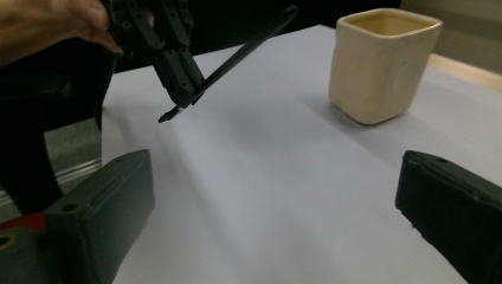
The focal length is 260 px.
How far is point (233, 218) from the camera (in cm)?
22.9
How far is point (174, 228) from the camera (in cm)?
22.6
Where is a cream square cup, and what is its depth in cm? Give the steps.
Location: (381, 65)
Edges: (333, 54), (421, 76)
Apparent span = √((421 - 333)² + (76 - 54)²) = 91 px
Physical span ≈ 9.7 cm
Depth = focal length × physical span / apparent span = 260 × 9.7 / 91 = 27.7 cm
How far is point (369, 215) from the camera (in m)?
0.220
